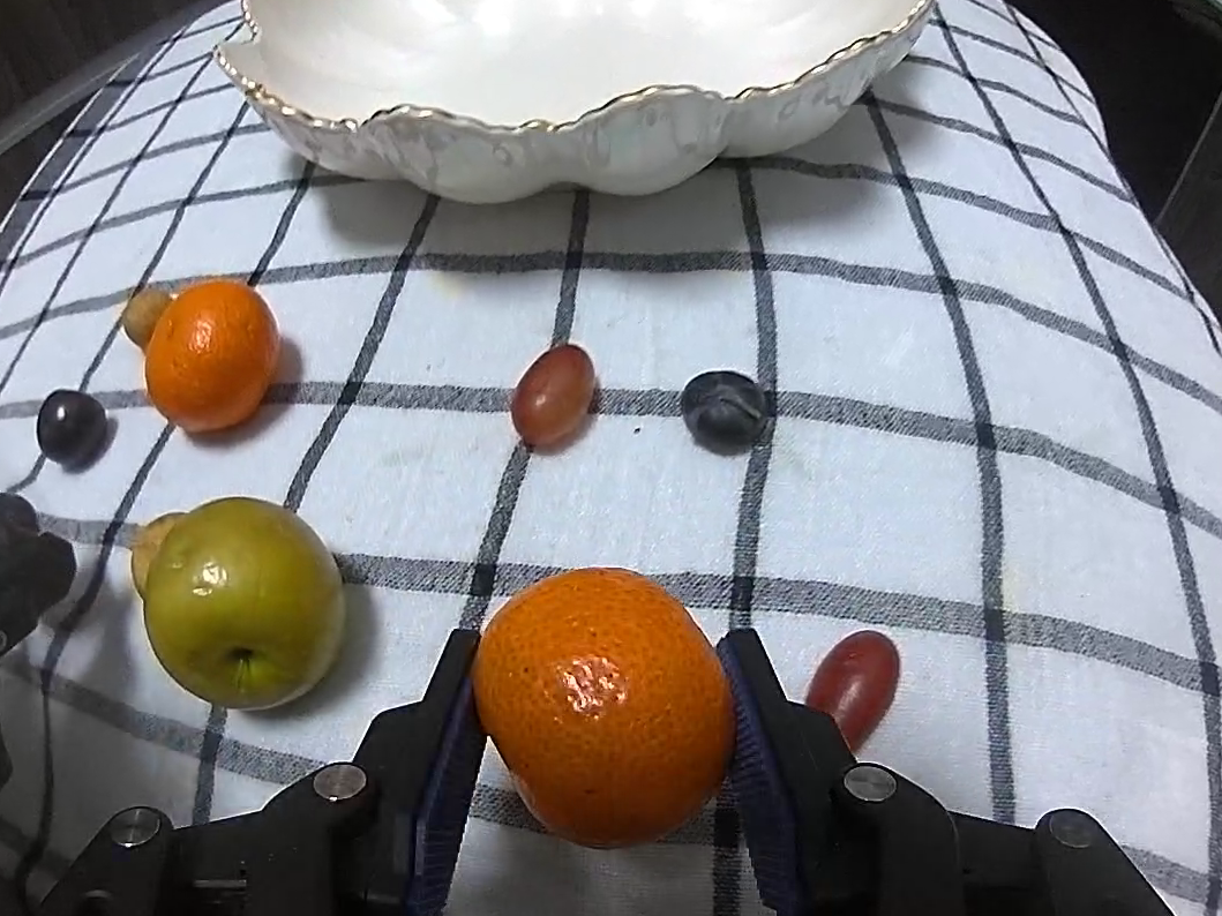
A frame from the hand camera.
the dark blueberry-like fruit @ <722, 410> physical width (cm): 2.2
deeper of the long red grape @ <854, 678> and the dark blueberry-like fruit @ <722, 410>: dark blueberry-like fruit
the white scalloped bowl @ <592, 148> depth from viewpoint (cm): 17.6
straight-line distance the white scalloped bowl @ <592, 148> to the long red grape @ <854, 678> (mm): 145
